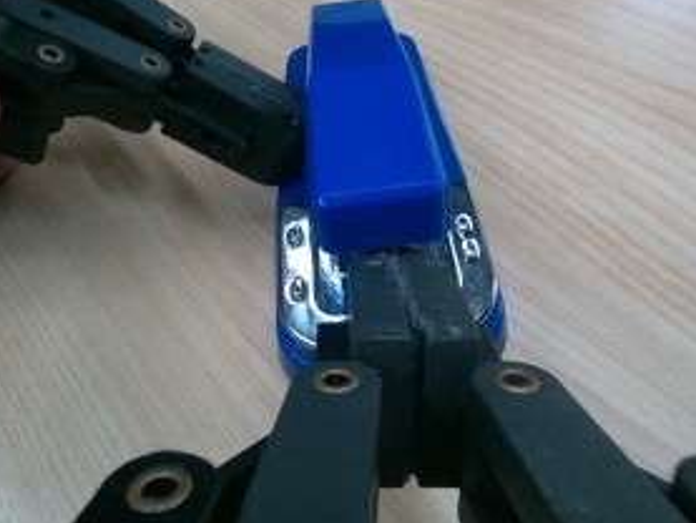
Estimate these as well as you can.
The z-distance from the camera to point (x=84, y=489) is 0.128 metres.
As far as I can tell, point (x=332, y=189) is 0.081 metres from the camera.
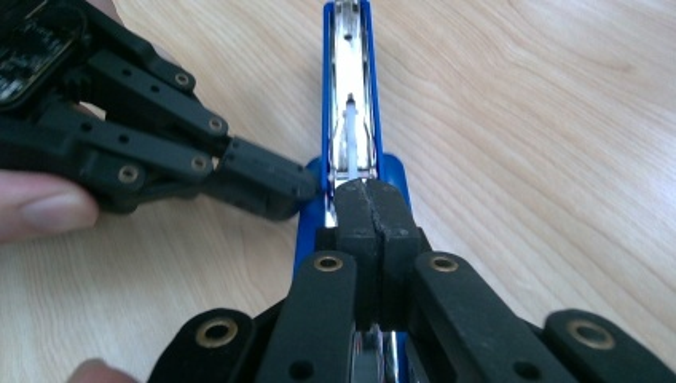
The z-distance from the camera to the metal magazine at (x=351, y=120) is 0.151 metres.
As far as I can tell, point (x=53, y=80) is 0.105 metres from the camera.
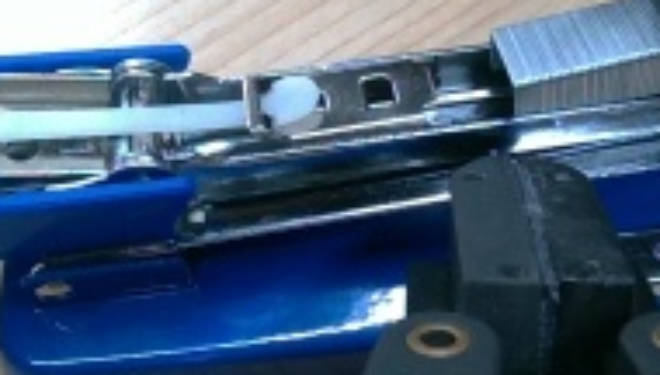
The z-distance from the camera to point (x=231, y=8) is 0.161 metres.
As far as I can tell, the staple strip at (x=578, y=57) is 0.091 metres from the camera.
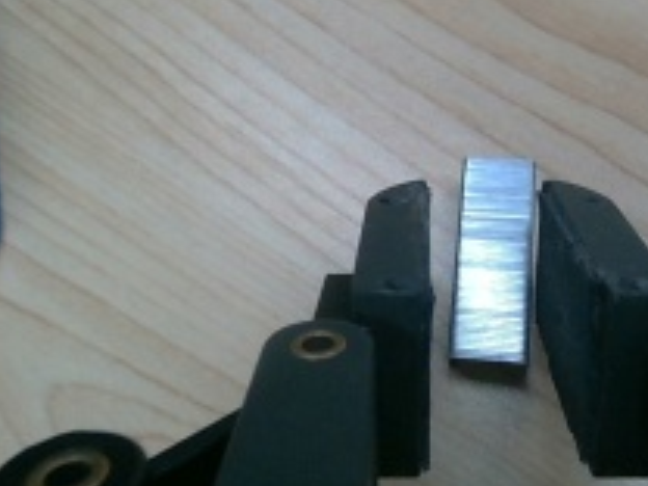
The z-distance from the camera to the short silver staple strip at (x=493, y=260) is 0.093 metres.
As far as I can tell, point (x=509, y=278) is 0.092 metres from the camera.
